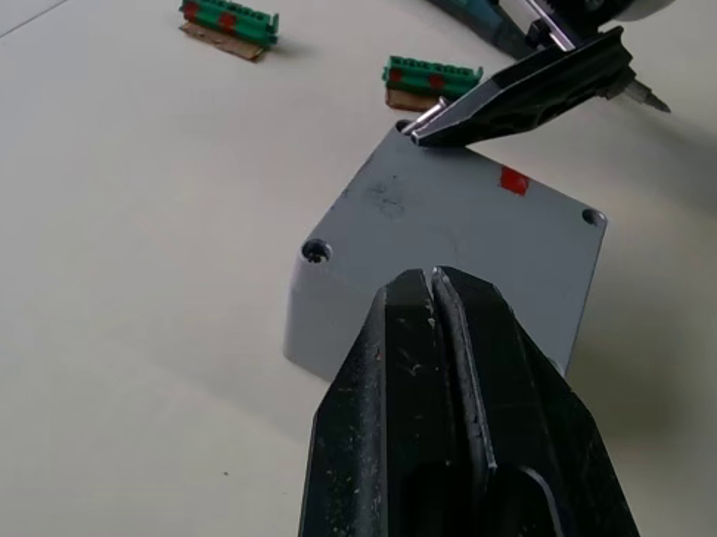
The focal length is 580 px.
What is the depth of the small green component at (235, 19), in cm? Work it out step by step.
Real size ≈ 4.8 cm
Edge pixels: (181, 2), (276, 32)
Size in the image = √((276 − 181)² + (32 − 2)²) = 100 px
Depth = focal length × real size / size in the image = 580 × 4.8 / 100 = 27.8 cm
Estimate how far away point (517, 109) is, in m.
0.182
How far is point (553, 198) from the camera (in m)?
0.176
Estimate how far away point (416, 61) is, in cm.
28.7
